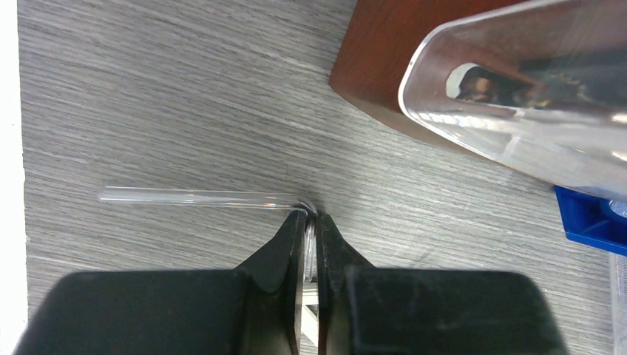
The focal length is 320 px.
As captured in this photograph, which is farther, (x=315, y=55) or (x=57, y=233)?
(x=57, y=233)

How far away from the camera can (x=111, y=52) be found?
0.121 m

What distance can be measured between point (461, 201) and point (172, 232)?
5.46 inches

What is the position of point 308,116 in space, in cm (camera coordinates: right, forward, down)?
(-0.2, 13.3, -2.6)

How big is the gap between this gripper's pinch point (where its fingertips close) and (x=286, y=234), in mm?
40

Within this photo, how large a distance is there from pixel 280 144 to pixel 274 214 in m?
0.035

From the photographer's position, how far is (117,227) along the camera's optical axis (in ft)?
0.491

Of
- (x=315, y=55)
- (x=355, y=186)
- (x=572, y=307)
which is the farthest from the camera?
(x=572, y=307)

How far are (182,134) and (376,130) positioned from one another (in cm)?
8.2

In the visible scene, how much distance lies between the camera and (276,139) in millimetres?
136

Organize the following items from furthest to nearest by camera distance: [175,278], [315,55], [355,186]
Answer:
[355,186], [315,55], [175,278]

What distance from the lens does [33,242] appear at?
15.1 cm

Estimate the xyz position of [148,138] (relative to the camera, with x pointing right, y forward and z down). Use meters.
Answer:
(-0.069, 0.134, -0.017)

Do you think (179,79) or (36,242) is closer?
(179,79)

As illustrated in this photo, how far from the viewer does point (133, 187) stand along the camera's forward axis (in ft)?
0.467

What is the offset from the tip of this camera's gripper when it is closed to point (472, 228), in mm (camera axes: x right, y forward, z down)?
(82, 9, 7)

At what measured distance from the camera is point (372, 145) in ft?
0.457

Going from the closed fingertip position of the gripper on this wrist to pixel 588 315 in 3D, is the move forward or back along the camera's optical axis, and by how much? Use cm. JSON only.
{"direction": "forward", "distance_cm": 3.6}

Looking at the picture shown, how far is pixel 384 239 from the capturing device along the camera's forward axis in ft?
0.521

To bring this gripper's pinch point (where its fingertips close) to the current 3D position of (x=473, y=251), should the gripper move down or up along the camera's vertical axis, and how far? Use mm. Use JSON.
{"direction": "down", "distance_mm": 20}

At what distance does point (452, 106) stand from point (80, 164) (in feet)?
0.487

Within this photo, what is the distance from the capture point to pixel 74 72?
123 mm

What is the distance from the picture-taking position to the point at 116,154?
0.136m

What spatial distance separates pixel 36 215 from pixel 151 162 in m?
0.063

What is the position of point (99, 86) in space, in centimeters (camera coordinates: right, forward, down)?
(-8.5, 12.5, -3.6)

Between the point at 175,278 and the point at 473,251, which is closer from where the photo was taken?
the point at 175,278

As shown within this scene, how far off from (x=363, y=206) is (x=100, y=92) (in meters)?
0.121
